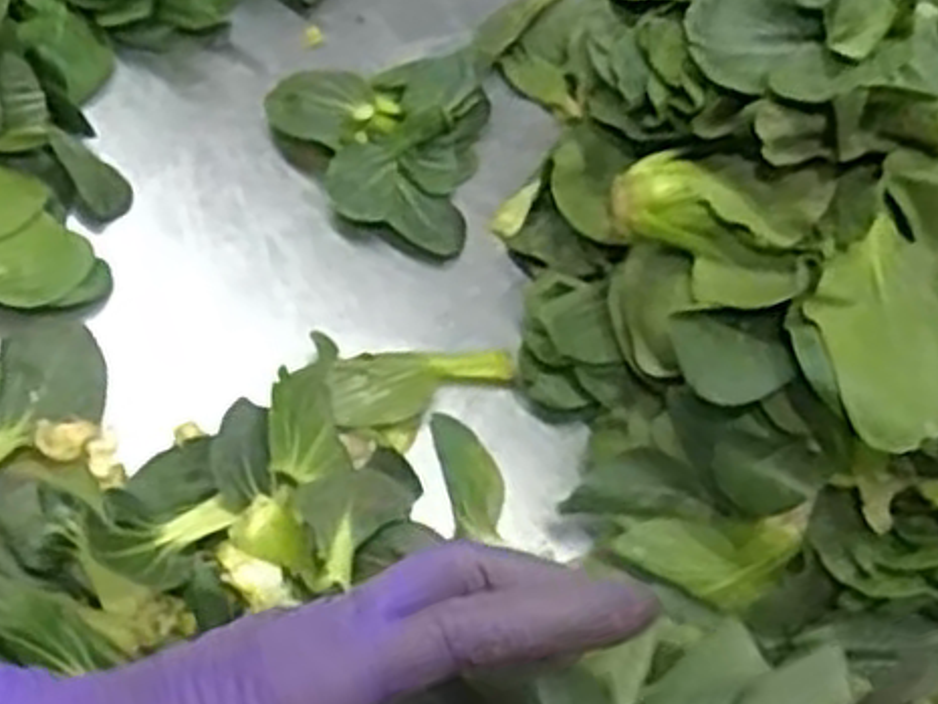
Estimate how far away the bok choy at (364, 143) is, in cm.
70.9
